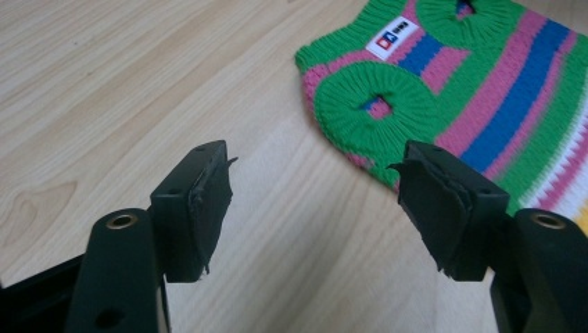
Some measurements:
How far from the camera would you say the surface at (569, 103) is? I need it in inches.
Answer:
Approximately 6.5 inches.
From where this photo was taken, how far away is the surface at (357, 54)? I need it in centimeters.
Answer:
Approximately 17.8 centimeters.
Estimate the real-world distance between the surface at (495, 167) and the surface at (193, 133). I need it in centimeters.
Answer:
Approximately 15.5 centimeters.
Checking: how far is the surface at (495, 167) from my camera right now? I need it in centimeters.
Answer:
Approximately 14.7 centimeters.
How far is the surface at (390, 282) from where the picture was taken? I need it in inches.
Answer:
Approximately 5.1 inches.
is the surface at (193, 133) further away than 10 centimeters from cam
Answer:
Yes.
